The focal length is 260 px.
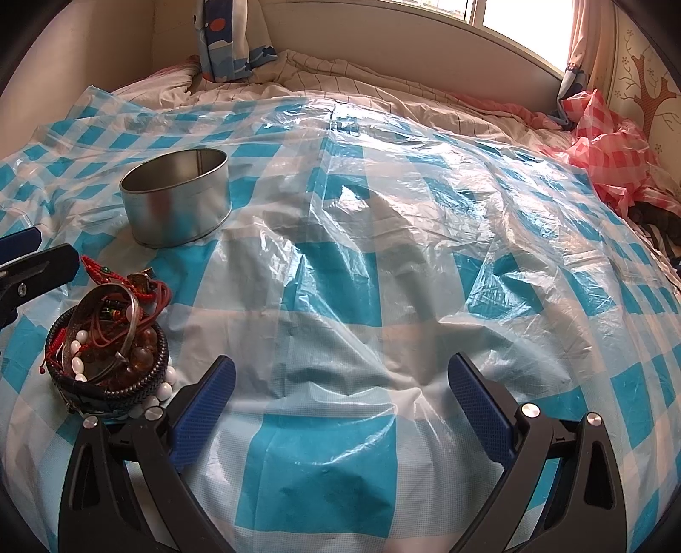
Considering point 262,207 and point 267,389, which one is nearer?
point 267,389

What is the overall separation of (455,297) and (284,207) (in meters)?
0.141

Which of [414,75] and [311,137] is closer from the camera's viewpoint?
[311,137]

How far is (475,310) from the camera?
134 millimetres

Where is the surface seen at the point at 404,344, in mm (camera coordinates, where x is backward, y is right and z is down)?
(-128, 32, 30)

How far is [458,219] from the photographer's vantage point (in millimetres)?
194

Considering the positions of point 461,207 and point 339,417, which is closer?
point 339,417

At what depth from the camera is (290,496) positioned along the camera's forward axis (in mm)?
69

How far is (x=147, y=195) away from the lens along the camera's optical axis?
0.141 metres

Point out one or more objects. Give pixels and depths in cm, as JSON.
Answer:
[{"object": "tin", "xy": [177, 198], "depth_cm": 15.2}]

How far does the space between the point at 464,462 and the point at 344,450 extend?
0.051 m

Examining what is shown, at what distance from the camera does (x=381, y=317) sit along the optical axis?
139 millimetres

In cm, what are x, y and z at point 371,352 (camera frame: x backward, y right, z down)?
(-12.6, 1.5, 3.3)

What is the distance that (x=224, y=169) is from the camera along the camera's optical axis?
180 mm

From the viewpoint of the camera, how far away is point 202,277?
5.87 inches

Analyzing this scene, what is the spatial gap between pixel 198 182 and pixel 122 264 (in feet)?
0.286

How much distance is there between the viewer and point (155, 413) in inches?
2.37

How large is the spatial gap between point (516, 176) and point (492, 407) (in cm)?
47.6
